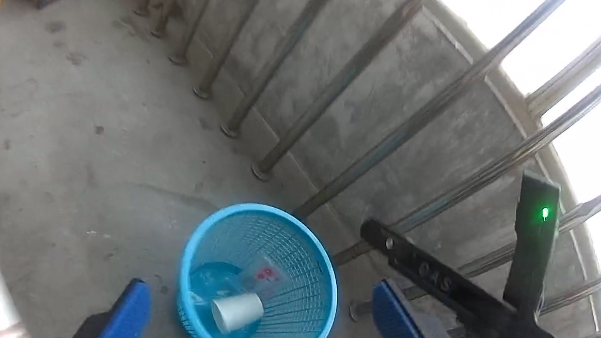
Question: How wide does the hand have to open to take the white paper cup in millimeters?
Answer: Roughly 64 millimetres.

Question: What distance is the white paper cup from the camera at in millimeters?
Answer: Roughly 539 millimetres.

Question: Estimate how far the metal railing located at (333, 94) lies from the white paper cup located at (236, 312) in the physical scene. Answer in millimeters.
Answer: Roughly 438 millimetres.

